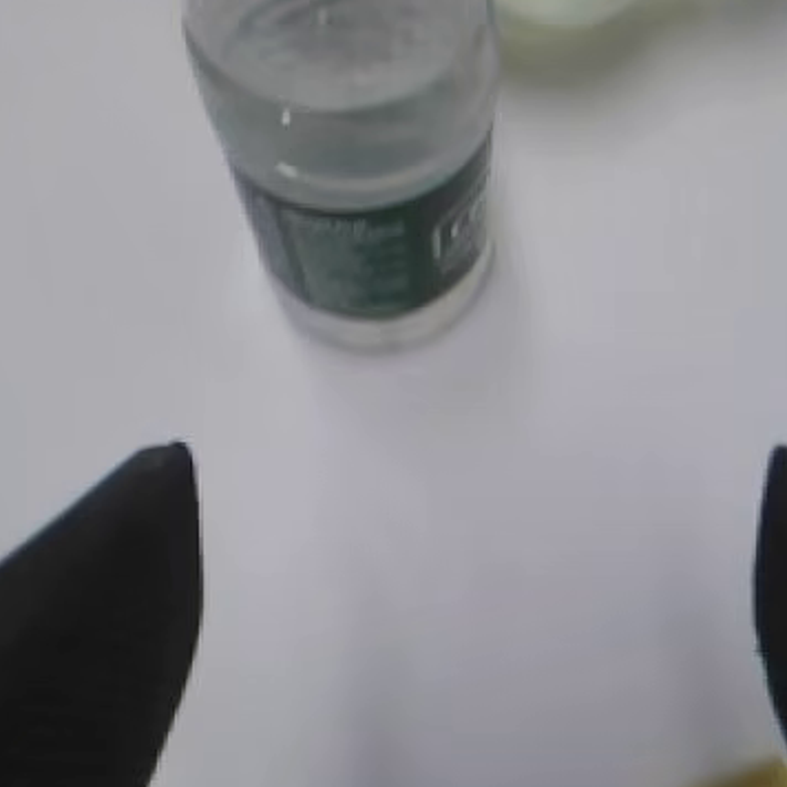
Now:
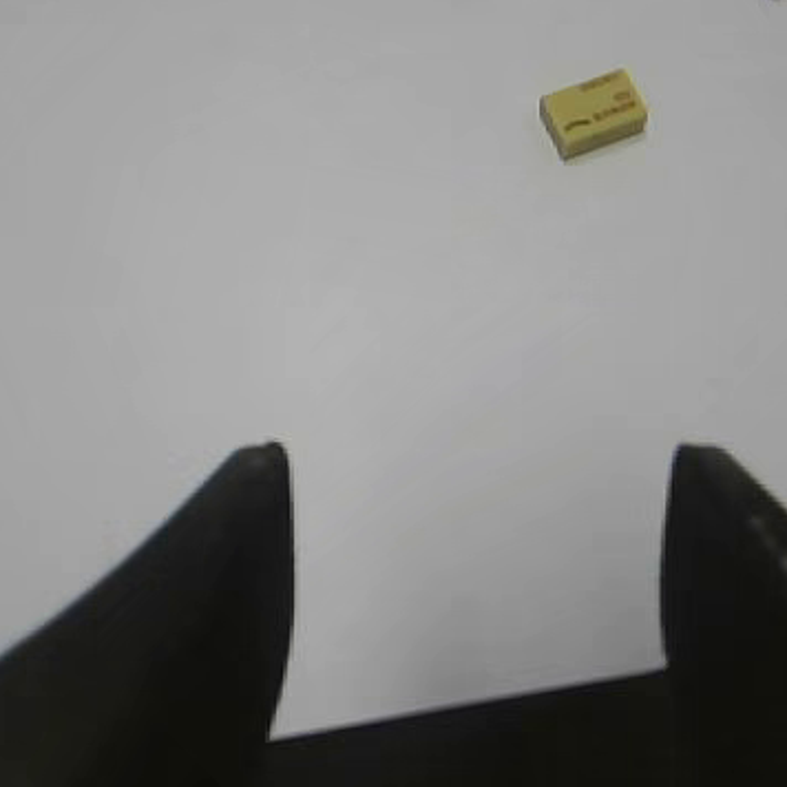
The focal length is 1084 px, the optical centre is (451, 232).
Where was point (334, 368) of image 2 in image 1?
out of view
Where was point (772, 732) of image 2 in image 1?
on the gripper
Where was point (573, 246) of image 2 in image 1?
out of view
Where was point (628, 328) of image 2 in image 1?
out of view
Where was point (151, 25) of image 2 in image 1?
out of view
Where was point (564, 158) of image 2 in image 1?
out of view
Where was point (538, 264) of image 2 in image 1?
out of view
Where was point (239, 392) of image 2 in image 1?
out of view
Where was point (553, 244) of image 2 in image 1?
out of view
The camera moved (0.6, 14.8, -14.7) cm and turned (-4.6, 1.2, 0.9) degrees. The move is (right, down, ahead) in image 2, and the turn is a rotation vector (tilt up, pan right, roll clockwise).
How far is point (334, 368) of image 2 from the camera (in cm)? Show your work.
In image 1: out of view, so can't triangulate
Depth by eye ≈ 34.1 cm
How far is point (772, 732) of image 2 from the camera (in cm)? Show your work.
In image 1: it moves with the camera, so can't triangulate
Depth by eye ≈ 8.5 cm
